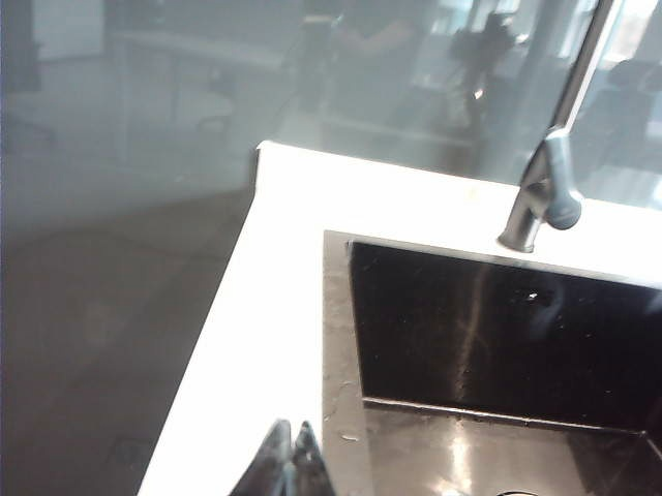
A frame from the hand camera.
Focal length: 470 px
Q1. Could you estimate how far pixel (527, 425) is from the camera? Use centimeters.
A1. 60.1cm from the camera.

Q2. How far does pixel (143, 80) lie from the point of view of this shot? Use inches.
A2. About 22.8in.

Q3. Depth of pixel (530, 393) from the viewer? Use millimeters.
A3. 587mm.

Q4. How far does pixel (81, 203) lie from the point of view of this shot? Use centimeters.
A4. About 64.1cm.

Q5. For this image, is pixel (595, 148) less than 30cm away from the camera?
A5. no

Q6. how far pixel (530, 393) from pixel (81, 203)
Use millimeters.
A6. 638mm

